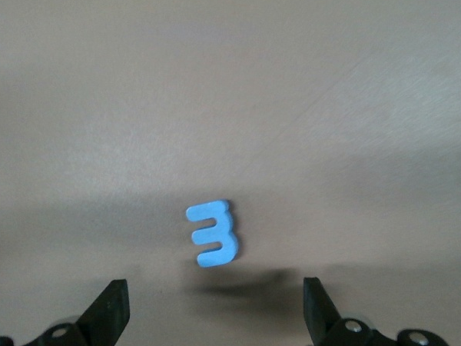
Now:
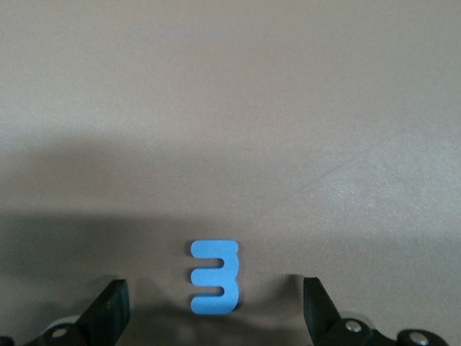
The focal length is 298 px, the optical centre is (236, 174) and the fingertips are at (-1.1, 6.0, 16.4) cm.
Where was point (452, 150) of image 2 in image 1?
[419, 64]
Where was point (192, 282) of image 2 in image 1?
[194, 242]
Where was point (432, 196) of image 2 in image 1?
[403, 117]
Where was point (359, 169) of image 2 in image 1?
[326, 107]
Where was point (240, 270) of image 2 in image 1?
[232, 224]
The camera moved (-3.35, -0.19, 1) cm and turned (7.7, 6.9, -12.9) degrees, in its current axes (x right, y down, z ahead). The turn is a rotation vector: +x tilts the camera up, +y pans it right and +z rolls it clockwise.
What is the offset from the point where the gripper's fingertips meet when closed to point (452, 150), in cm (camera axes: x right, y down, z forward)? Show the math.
Match in image 1: (419, 64)
Lens distortion: small
With the camera's turn undone = (419, 64) rotated by (-7.7, -6.9, 12.9) degrees = (382, 148)
Disparity in x = 382 - 452 = -70 px
Pixels from centre = 382 - 236 = 146 px
Depth = (focal length * move right - pixels from centre * move ahead) / disparity = (298 * (-3.35) - 146 * 1) / (-70) = (-998.3 - 146) / (-70) = -1144.3 / (-70) = 16.3 cm
Right of the camera: about 12.0 cm
Down from the camera: about -1.3 cm
Offset = (right, down, depth) - fingertips = (12.0, -1.3, 16.3) - (-1.1, 6.0, 16.4) = (13.1, -7.3, -0.1) cm
Between the fingers? no
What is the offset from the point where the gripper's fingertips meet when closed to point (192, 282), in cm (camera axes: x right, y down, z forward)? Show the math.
Match in image 1: (194, 242)
Lens distortion: small
With the camera's turn undone = (194, 242) rotated by (-7.7, -6.9, 12.9) degrees = (134, 272)
Disparity in x = 134 - 192 = -58 px
Pixels from centre = 134 - 236 = -102 px
Depth = (focal length * move right - pixels from centre * move ahead) / disparity = (298 * (-3.35) - (-102) * 1) / (-58) = (-998.3 - (-102)) / (-58) = -896.3 / (-58) = 15.5 cm
Right of the camera = (x - centre x) * depth / focal length = (192 - 236) * 15.5 / 298 = -2.3 cm
Down from the camera = (y - centre y) * depth / focal length = (282 - 174) * 15.5 / 298 = 5.6 cm
Offset = (right, down, depth) - fingertips = (-2.3, 5.6, 15.5) - (-1.1, 6.0, 16.4) = (-1.2, -0.4, -0.9) cm
Between the fingers? yes
